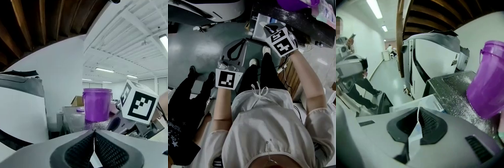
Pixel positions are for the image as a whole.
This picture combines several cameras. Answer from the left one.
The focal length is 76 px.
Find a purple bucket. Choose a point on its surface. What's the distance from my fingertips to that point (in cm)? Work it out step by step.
Where the fingertips would meet: at (98, 126), depth ≈ 11.0 cm
Purple bucket: at (96, 104), depth ≈ 36.5 cm
Ahead = object depth - fingertip depth = 36.5 - 11.0 = 25.5 cm
Right of the fingertips ≈ 0.9 cm
Down from the fingertips ≈ 0.9 cm
Total distance = √(ahead² + right² + down²) = √(25.5² + 0.9² + 0.9²) = 25.5 cm
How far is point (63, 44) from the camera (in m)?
1.52
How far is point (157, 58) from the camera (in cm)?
267.6
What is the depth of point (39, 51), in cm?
127.9
